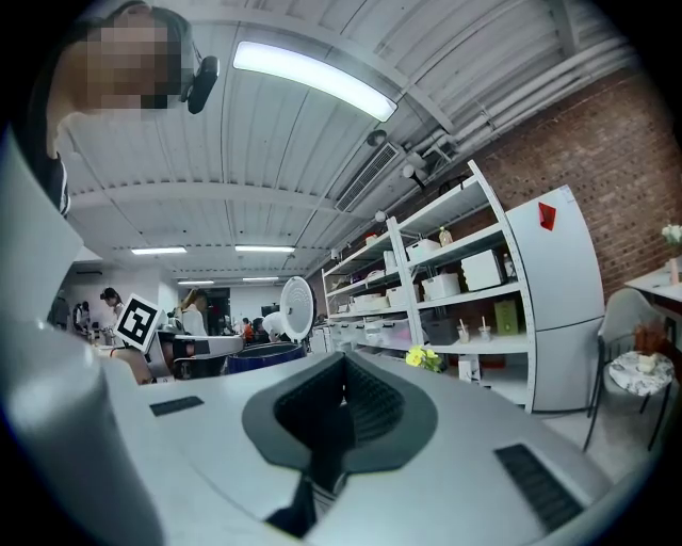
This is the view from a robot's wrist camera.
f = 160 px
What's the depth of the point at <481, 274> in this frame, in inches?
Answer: Depth: 38.7 inches.
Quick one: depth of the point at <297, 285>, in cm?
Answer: Around 66.5 centimeters.
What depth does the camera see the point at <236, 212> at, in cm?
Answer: That's 231.2 centimeters.
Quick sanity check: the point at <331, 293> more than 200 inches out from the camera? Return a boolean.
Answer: False
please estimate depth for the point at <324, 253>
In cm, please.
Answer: That's 477.6 centimeters.
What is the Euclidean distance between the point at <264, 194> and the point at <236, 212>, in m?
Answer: Roughly 0.792 meters.
